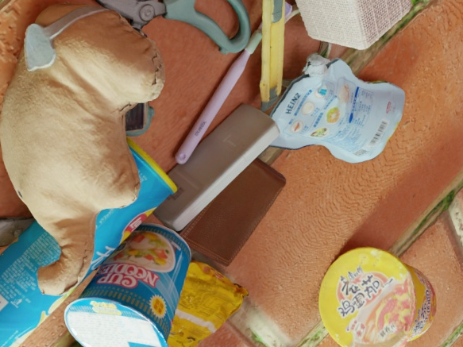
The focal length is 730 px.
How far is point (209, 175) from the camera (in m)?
0.71
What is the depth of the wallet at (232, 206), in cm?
78.8
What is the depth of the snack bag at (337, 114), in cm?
80.7
